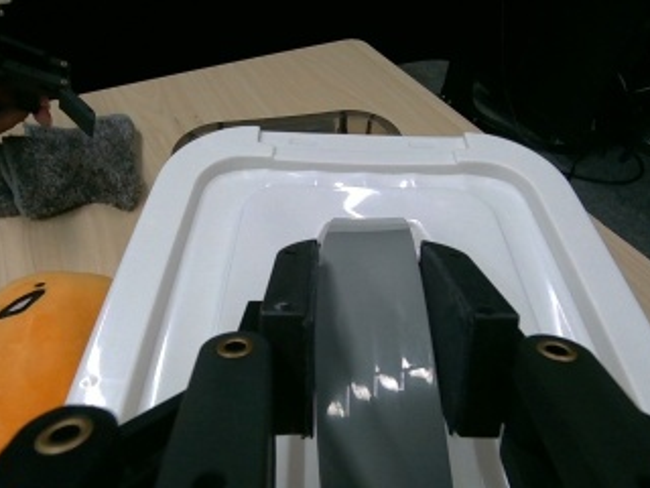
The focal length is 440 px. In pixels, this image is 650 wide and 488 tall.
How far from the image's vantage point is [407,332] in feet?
0.28

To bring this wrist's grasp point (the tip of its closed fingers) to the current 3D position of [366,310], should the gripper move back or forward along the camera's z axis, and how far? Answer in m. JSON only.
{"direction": "back", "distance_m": 0.024}

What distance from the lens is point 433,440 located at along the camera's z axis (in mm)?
74

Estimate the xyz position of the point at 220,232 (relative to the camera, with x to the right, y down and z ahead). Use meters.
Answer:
(-0.039, -0.004, 0.165)

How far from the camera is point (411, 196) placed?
18.0 centimetres

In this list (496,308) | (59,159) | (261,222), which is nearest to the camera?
(496,308)

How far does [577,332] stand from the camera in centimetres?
13.6

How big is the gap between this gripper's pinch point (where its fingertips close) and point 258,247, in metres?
0.06

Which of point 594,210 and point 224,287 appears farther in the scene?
point 594,210

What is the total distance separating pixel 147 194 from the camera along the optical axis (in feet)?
1.51

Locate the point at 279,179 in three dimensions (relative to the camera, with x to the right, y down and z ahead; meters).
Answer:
(-0.019, -0.026, 0.182)

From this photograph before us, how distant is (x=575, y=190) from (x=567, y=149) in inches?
7.96

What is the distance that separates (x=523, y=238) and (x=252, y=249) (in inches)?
4.06

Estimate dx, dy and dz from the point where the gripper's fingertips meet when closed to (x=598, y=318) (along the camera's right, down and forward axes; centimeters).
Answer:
(7.2, 1.5, 1.7)

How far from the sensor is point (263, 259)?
0.516 feet

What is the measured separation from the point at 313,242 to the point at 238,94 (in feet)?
1.80

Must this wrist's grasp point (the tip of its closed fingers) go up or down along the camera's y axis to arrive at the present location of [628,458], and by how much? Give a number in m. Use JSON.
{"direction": "down", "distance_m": 0.017}

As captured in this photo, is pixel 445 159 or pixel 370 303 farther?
pixel 445 159

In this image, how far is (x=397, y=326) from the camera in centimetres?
8.6

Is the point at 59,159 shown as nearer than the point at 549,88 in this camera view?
Yes

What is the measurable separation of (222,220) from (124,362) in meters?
0.07

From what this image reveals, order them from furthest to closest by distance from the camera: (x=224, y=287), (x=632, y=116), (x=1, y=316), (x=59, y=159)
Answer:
(x=632, y=116) → (x=59, y=159) → (x=1, y=316) → (x=224, y=287)

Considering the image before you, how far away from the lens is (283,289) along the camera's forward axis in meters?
0.08

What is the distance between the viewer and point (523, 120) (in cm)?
169.1

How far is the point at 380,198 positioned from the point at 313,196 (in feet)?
0.09

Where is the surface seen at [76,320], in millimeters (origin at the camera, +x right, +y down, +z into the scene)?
(-141, 43, 248)
